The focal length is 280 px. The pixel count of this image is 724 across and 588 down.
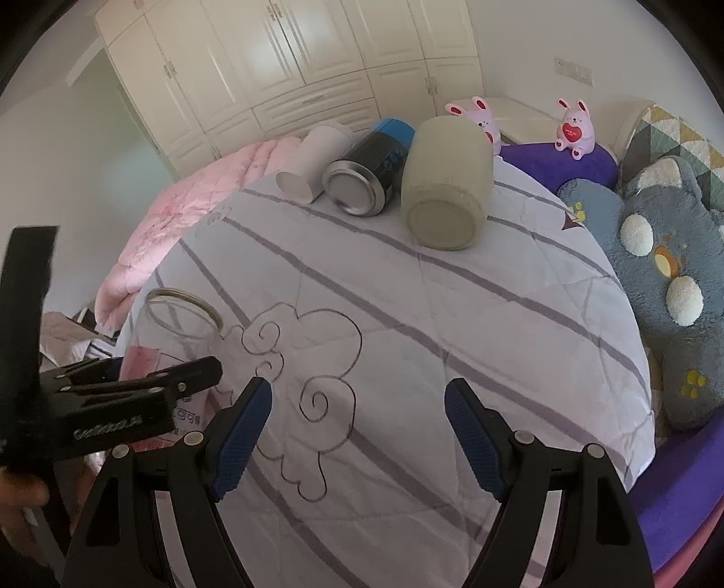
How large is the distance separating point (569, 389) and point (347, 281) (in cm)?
16.8

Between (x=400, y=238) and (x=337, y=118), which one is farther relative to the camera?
(x=337, y=118)

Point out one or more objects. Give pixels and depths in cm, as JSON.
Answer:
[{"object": "white cup", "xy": [312, 163], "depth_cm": 27.1}, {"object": "beige jar", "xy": [446, 195], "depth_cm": 16.1}]

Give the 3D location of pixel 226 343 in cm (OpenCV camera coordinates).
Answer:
(-10.5, 2.7, 20.7)

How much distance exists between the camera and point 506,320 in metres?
0.153

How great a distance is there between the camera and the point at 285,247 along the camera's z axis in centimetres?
26.2

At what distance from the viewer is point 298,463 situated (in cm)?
13.7

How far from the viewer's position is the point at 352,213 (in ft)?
0.837

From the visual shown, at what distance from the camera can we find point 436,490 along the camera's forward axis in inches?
4.33

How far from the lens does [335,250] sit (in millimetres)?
236

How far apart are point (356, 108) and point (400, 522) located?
6.563 feet

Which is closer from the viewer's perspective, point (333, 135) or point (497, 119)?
point (333, 135)

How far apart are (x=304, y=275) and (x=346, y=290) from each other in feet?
0.146

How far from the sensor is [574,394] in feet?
0.366

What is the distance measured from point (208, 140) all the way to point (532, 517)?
2243mm

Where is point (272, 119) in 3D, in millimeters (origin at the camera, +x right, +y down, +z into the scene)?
(-572, -1286, 1495)

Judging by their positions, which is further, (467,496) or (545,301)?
(545,301)

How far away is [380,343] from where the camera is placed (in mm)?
170
